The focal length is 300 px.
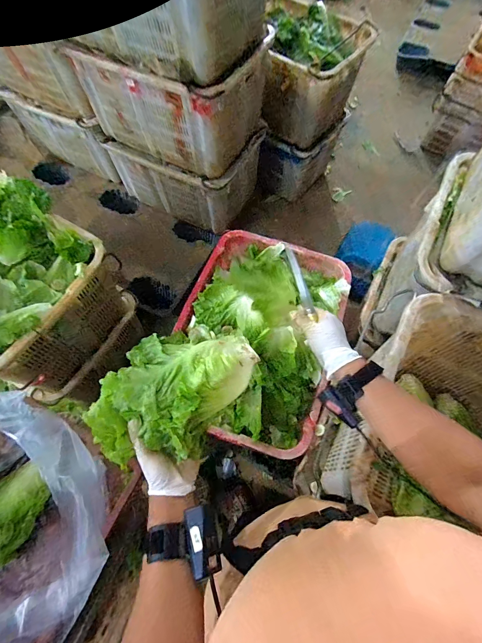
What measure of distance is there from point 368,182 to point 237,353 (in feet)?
6.759

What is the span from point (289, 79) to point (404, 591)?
1537 mm

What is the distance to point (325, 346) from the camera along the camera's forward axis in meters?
0.465

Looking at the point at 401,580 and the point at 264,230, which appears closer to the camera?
the point at 401,580

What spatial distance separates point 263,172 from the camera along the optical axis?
161.1cm

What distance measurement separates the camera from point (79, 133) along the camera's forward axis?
1369mm

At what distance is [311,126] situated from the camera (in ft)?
4.508

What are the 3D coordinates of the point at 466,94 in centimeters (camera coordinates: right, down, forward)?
(119.8, -120.9, 160.5)

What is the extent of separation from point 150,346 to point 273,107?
135.6 cm

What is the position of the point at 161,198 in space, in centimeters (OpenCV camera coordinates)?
(-38.0, -58.4, 143.7)

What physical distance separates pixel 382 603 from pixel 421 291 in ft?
2.099

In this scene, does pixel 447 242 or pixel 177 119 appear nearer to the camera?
pixel 447 242

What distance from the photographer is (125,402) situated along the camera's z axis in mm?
381

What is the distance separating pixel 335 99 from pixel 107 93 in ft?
3.141

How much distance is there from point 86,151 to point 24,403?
4.746 ft

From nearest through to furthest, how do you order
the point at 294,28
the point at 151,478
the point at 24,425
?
1. the point at 151,478
2. the point at 24,425
3. the point at 294,28

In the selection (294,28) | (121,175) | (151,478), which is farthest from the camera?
(121,175)

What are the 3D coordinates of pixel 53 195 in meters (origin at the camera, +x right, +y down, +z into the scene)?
(-1.016, -0.684, 1.634)

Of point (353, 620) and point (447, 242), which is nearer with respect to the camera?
point (353, 620)

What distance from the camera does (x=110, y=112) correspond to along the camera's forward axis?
1.169 meters

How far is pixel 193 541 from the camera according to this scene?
34.2 cm

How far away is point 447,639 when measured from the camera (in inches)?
6.93

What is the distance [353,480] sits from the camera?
1.572ft
